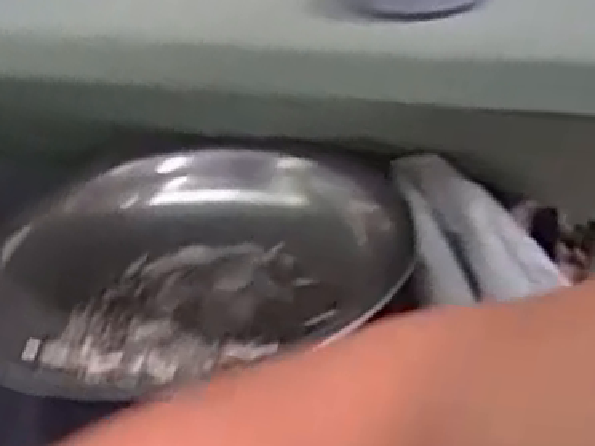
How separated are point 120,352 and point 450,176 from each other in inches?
9.11

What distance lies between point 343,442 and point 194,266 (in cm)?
36.2

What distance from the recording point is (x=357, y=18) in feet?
1.83

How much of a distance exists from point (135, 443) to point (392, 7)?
0.27 m

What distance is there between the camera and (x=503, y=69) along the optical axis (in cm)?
50.2

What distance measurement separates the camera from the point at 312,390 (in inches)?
14.33

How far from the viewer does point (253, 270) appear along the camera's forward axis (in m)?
0.70

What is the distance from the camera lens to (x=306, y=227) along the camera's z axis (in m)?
0.70

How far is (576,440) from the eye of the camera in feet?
1.16

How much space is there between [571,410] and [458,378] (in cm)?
3.5

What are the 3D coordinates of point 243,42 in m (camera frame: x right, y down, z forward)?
(-0.026, -0.086, 0.561)

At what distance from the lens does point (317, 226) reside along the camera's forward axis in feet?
2.31

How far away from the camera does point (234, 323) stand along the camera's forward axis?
0.68 m

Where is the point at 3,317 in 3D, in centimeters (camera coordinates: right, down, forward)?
(-16.2, 5.2, 63.2)

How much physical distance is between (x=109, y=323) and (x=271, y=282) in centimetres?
10.1

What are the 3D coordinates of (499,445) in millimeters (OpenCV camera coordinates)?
(63, 69, 358)

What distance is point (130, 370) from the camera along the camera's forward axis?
627 millimetres
